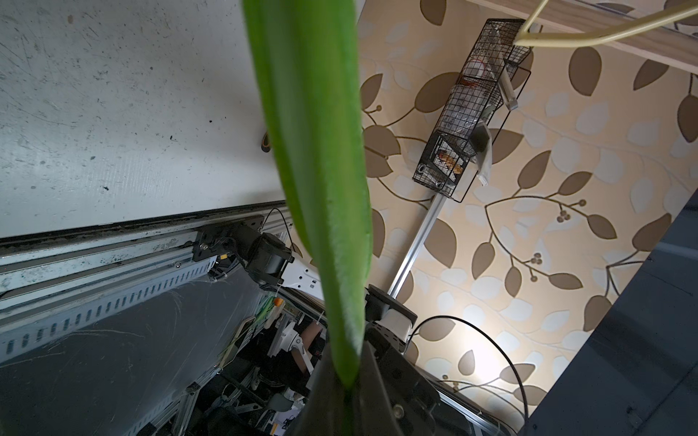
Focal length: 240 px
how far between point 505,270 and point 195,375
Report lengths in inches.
36.6 inches

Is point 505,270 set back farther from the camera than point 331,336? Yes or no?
Yes

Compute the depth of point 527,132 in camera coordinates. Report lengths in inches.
26.1 inches

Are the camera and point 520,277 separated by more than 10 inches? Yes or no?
Yes

